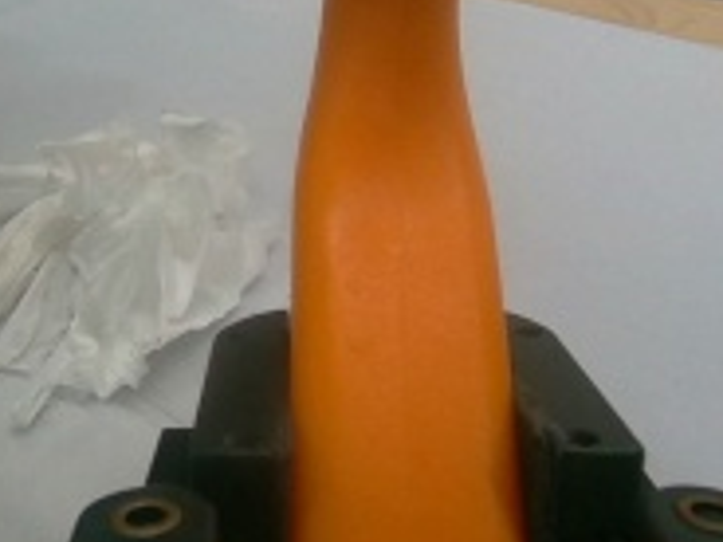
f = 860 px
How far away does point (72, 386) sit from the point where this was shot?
Estimated at 253 millimeters.
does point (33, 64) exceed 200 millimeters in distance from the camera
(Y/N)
Y
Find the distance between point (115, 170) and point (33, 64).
It's about 190 millimeters.
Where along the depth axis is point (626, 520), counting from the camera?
Somewhere near 76 millimeters.
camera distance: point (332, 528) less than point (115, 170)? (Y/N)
Y
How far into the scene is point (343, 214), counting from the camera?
96 millimeters, roughly.
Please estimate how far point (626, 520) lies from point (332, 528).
I get 26 millimeters.
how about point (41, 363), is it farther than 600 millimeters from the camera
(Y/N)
N
